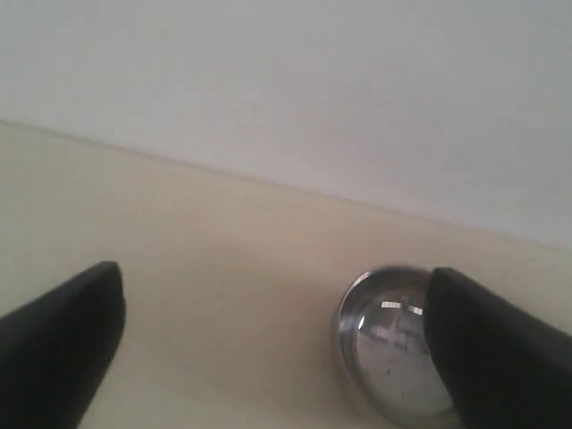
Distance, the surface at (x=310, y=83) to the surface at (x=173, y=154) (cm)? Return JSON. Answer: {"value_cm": 19.0}
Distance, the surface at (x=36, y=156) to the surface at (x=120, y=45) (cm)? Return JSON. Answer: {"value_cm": 18.4}
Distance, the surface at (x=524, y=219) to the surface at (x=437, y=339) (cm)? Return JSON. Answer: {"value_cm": 46.7}
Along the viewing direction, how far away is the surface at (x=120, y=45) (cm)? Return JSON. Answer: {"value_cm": 40.4}
